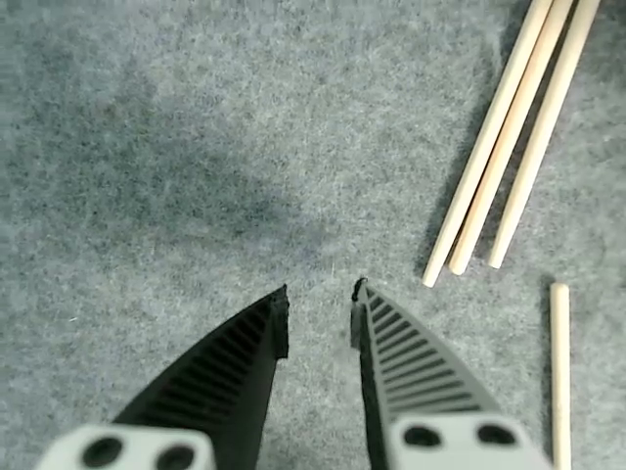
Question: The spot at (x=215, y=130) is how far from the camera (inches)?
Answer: 6.1 inches

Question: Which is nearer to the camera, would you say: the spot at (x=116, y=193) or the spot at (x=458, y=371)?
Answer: the spot at (x=458, y=371)

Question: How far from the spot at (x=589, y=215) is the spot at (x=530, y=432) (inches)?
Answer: 3.2 inches

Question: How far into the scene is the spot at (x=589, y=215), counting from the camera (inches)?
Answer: 5.8 inches

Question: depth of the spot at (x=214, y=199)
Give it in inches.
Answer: 6.2 inches

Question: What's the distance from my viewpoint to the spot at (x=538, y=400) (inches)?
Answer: 6.3 inches

